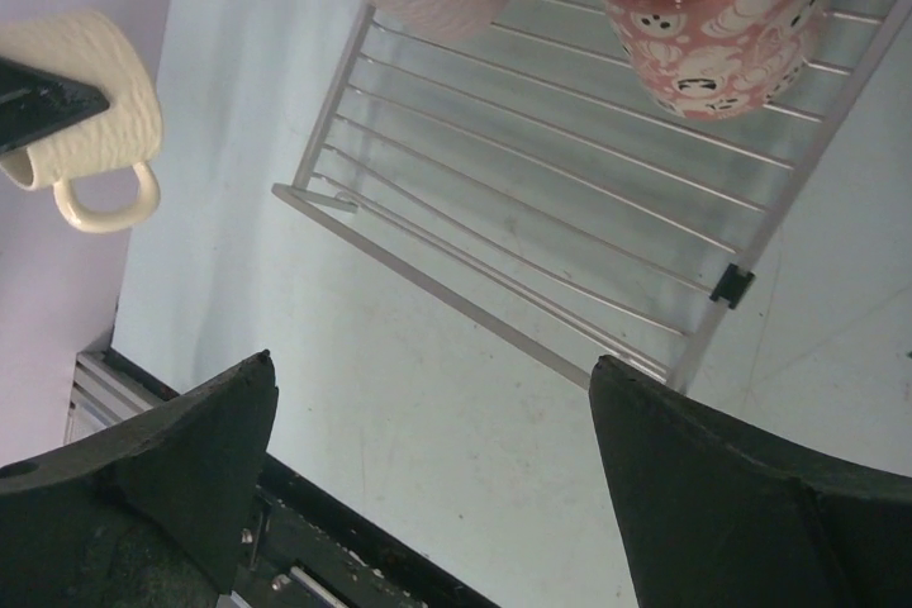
1. Suppose a gust pushed the cream mug located at (72, 44) leftward in the camera's view. Would that bring it nearer to the speckled pink mug located at (718, 51) side to side?
no
2. Which side of the speckled pink mug located at (718, 51), left or right from the camera's view, can a gripper come in from sideways with no risk of bumping the cream mug located at (72, 44)?
right
